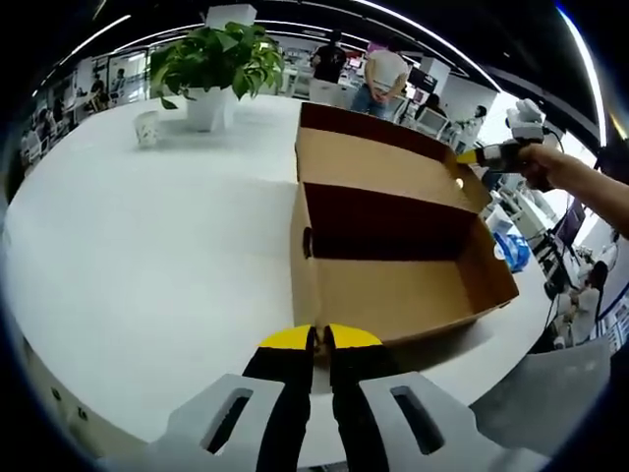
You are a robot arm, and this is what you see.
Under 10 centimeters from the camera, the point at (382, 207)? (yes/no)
No
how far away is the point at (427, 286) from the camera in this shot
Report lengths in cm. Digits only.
24.9
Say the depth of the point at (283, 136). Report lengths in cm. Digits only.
49.8
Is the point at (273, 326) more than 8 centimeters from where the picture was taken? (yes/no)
Yes
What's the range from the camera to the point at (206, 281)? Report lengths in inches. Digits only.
7.8
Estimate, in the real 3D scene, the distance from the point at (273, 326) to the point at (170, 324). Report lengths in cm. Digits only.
11.0
